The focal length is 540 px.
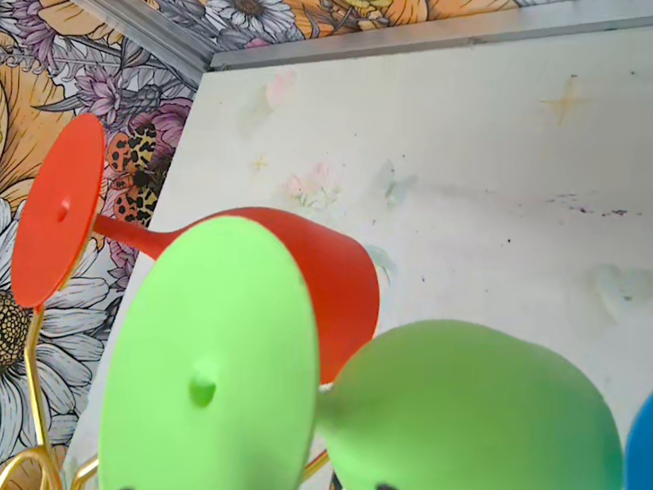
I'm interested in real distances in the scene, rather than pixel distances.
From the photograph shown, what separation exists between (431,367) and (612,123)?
11.72 inches

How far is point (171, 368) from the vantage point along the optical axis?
0.125m

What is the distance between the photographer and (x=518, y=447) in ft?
0.548

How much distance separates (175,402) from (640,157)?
1.175 ft

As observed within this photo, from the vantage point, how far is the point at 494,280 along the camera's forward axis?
1.357ft

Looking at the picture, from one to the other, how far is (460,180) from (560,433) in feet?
0.970

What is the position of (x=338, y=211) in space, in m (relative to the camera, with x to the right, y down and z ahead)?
(0.008, -0.031, 0.526)

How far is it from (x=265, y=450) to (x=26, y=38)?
2.351 ft

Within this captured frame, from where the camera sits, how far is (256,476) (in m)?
0.098

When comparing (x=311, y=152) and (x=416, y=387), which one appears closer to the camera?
(x=416, y=387)

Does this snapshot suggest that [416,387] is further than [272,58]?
No

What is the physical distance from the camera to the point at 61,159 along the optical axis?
21.1 cm

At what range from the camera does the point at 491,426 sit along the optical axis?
16.4cm

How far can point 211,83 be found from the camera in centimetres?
74.7

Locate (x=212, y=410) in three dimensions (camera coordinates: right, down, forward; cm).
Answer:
(-2.4, 3.2, 11.0)

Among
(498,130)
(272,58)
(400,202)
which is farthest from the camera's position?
(272,58)

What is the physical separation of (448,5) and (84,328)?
2.074 feet

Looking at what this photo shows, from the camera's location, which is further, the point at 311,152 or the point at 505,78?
the point at 311,152

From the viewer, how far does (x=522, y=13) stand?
1.561 feet

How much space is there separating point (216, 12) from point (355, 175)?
0.325m

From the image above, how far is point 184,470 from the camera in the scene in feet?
0.365

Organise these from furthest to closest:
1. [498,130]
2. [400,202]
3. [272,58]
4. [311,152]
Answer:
[272,58], [311,152], [400,202], [498,130]

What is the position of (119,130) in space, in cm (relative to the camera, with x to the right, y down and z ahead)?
(-31.0, -15.9, 75.2)
